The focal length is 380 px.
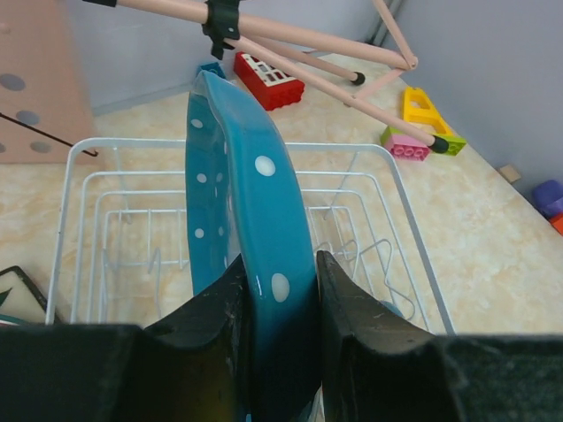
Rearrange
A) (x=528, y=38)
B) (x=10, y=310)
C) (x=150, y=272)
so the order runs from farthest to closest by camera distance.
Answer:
1. (x=528, y=38)
2. (x=150, y=272)
3. (x=10, y=310)

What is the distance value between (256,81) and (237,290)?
19.73 inches

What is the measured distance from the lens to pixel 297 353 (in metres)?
0.10

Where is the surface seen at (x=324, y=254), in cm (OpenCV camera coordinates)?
(1.5, 1.5, 13.6)

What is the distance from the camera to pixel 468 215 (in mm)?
538

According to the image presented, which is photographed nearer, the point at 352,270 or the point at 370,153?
the point at 352,270

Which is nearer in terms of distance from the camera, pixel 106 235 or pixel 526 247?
pixel 106 235

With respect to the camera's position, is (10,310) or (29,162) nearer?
(10,310)

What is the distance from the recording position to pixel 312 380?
103mm

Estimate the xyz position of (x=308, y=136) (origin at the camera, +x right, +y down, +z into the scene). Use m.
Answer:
(0.039, -0.107, 0.551)

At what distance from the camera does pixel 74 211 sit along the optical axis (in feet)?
1.36

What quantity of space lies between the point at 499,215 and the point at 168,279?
467mm

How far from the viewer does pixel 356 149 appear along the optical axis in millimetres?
398

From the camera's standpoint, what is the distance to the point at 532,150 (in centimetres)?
61.4

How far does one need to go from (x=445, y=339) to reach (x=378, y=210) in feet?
1.60

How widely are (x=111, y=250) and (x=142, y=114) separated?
200 mm

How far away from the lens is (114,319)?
1.201ft

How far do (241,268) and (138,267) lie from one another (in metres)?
0.31

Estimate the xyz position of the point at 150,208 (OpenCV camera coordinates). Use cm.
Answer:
(-14.8, -0.3, 43.7)

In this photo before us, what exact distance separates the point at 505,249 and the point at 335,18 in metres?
0.47

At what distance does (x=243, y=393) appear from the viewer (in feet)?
0.29

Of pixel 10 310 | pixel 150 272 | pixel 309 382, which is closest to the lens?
pixel 309 382

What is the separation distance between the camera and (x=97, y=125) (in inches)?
19.06
